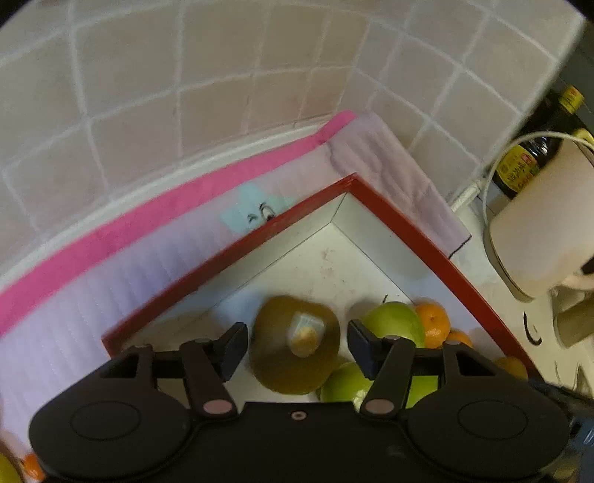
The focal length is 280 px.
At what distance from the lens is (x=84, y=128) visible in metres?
0.135

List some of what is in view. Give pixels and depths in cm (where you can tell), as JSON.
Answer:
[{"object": "sticker", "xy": [295, 343]}, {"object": "red-rimmed white tray", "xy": [404, 223], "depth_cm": 21.5}]

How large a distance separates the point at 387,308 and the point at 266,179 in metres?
0.164

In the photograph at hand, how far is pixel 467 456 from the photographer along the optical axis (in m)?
0.038

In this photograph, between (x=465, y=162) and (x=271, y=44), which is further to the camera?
(x=465, y=162)

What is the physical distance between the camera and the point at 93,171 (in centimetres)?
16.7

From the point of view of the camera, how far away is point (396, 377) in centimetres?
7.1

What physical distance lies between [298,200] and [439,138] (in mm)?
173

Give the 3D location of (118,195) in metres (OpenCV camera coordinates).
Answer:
(-0.160, -0.056, 0.203)

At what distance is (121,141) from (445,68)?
0.308m

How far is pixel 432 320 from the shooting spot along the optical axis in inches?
8.33

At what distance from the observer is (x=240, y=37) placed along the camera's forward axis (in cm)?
16.5

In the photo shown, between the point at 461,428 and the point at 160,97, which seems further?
the point at 160,97

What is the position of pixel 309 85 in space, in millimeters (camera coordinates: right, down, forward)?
(10, -192, 266)

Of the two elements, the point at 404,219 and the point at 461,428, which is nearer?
the point at 461,428

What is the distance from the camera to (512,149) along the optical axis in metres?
0.359

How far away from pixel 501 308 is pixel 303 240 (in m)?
0.256

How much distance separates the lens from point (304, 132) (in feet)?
1.030
